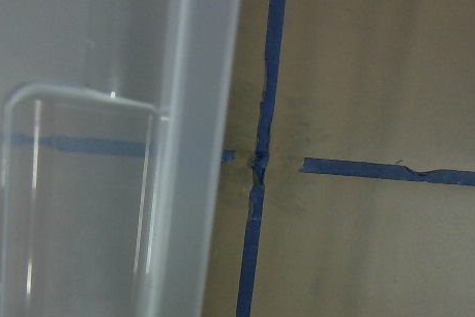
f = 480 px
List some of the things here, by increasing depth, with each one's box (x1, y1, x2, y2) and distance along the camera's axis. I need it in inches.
blue tape strip: [9, 133, 146, 157], 11.9 in
blue tape strip: [220, 149, 236, 164], 12.3 in

